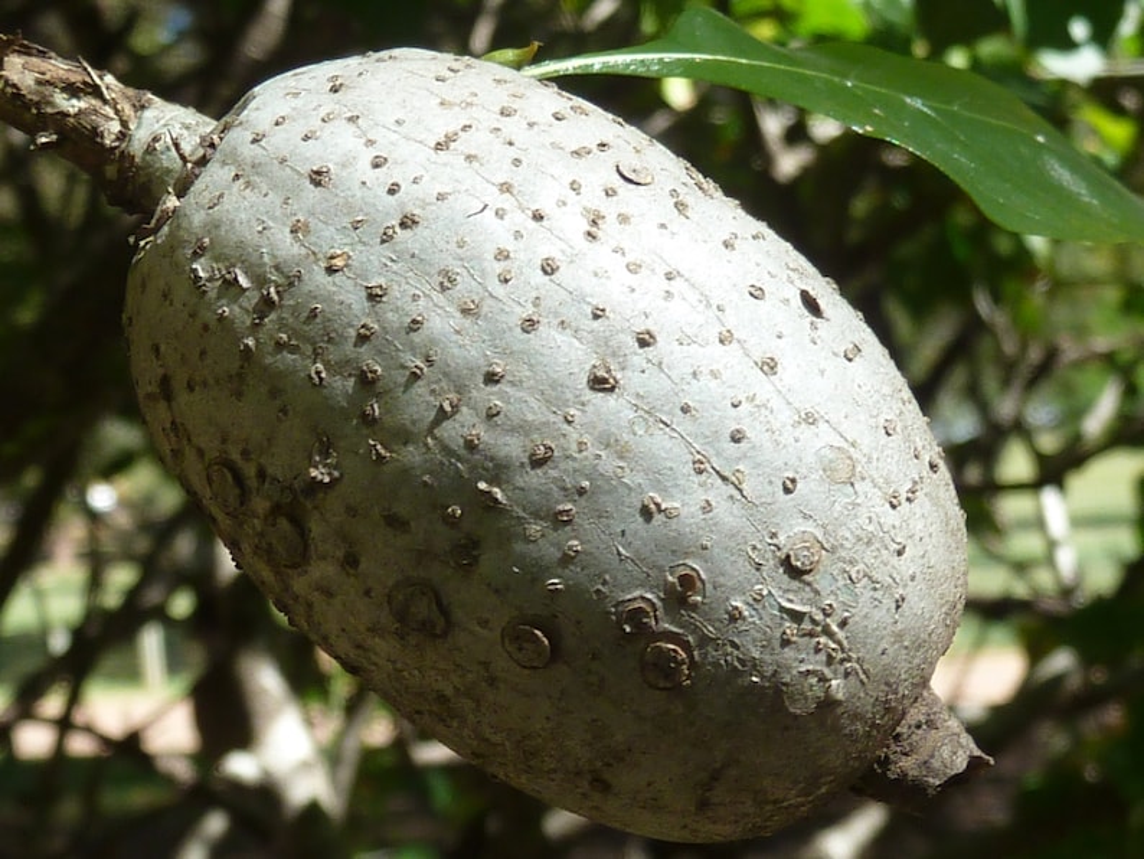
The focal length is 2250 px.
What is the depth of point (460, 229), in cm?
23.0
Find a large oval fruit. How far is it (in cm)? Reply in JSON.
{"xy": [546, 443], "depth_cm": 22.3}
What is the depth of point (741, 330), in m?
0.23
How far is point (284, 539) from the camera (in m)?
0.23
